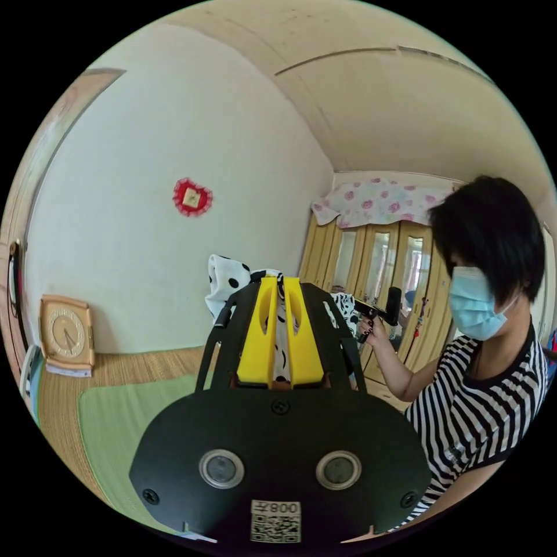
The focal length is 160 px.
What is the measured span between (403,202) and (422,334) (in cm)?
126.5

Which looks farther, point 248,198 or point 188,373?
point 248,198

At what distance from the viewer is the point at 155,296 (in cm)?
82.1

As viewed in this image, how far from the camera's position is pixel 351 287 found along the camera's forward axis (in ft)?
5.118

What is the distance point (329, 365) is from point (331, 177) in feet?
9.254

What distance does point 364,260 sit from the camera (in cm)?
151.8

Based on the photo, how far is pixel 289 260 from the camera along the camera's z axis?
1.833 meters

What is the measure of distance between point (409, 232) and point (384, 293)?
0.669 meters

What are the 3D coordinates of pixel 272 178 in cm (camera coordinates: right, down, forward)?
(-8.2, -98.1, 134.6)

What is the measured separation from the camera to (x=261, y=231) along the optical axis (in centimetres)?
141.2

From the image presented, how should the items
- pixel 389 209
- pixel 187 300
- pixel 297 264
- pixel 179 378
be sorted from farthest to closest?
pixel 297 264 → pixel 389 209 → pixel 187 300 → pixel 179 378

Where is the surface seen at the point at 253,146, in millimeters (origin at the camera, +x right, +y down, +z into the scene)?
(-238, -1165, 1091)

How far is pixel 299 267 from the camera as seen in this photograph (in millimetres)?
1975

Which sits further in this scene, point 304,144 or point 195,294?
point 304,144

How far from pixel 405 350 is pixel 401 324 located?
0.263 m

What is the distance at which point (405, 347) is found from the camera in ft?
3.936

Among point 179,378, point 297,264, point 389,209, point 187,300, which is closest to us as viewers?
point 179,378

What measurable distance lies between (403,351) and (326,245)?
1354 millimetres

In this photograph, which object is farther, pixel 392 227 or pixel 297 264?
pixel 297 264

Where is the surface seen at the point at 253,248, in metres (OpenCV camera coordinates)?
(-0.237, -0.303, 1.387)

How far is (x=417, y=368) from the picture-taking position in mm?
1085

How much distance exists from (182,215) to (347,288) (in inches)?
61.27

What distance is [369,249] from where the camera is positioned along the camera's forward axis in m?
1.503
